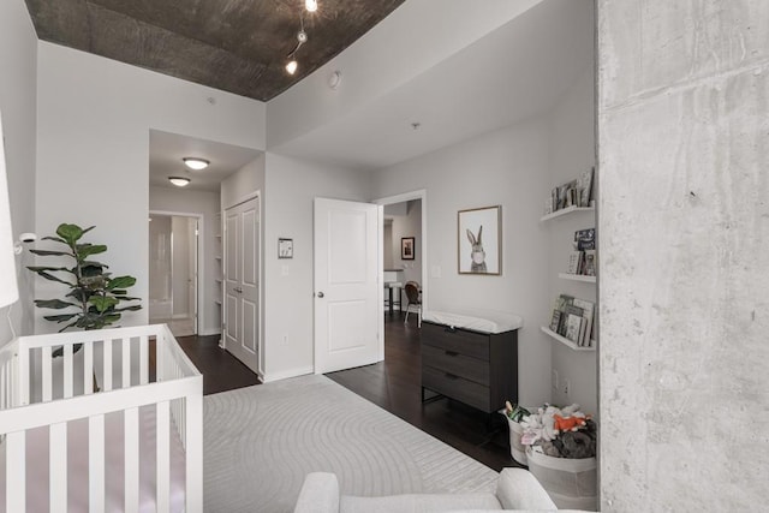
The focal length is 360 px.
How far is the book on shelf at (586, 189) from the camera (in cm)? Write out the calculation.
Endpoints: (590, 167), (586, 207)
True size ≈ 22.2 cm
Apparent size = √((590 - 586)² + (207 - 167)²) = 40 px
Distance from the camera = focal length × true size / apparent size = 360 × 22.2 / 40 = 199.8 cm
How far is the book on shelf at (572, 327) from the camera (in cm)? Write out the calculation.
Endpoints: (574, 314), (570, 341)
True size ≈ 15.5 cm
Apparent size = √((574 - 570)² + (341 - 314)²) = 27 px
Distance from the camera = focal length × true size / apparent size = 360 × 15.5 / 27 = 206.7 cm
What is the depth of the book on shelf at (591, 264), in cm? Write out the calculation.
Endpoints: (590, 250), (590, 276)
True size ≈ 14.6 cm
Apparent size = 276 - 250 = 26 px
Distance from the camera = focal length × true size / apparent size = 360 × 14.6 / 26 = 202.2 cm
